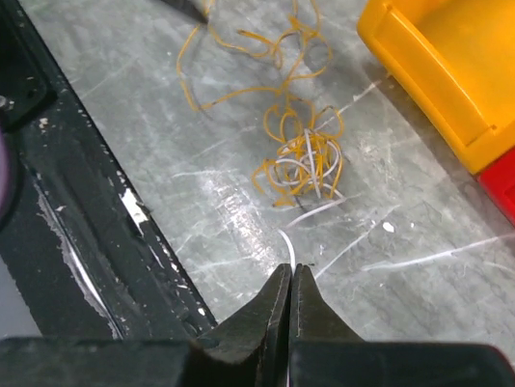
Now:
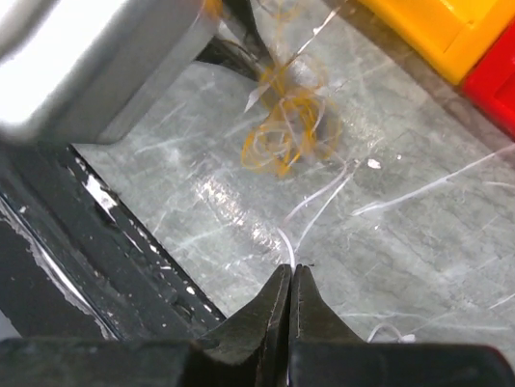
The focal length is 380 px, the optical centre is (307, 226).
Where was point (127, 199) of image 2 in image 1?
[158, 216]
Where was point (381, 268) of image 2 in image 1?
[379, 323]
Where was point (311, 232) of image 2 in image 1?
[321, 278]
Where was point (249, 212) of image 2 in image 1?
[267, 250]
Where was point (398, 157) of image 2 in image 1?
[411, 225]
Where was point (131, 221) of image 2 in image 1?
[158, 237]
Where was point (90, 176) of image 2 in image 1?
[127, 189]
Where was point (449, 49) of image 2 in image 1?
[471, 145]
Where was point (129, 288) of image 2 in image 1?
[145, 298]
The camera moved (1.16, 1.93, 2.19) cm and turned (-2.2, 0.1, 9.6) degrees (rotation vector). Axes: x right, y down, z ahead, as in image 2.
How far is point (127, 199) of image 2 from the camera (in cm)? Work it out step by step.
Match in image 1: (158, 216)
Lens distortion: small
Corrected for the turn = (158, 216) rotated by (2.2, -0.1, -9.6) degrees = (156, 227)
Parallax in x = 156 - 127 = 29 px
Pixels from centre = 156 - 307 = -151 px
Depth = (focal length * move right - pixels from centre * move ahead) / parallax = (380 * 1.16 - (-151) * 2.19) / 29 = (440.8 - (-330.69)) / 29 = 771.49 / 29 = 26.6 cm
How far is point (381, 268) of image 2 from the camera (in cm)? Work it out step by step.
Match in image 1: (379, 323)
Lens distortion: small
Corrected for the turn = (379, 323) rotated by (2.2, -0.1, -9.6) degrees = (392, 294)
Parallax in y = 294 - 268 = 26 px
Pixels from centre = 294 - 226 = 68 px
Depth = (focal length * move down - pixels from centre * move ahead) / parallax = (380 * 1.93 - 68 * 2.19) / 26 = (733.4 - 148.92) / 26 = 584.48 / 26 = 22.5 cm
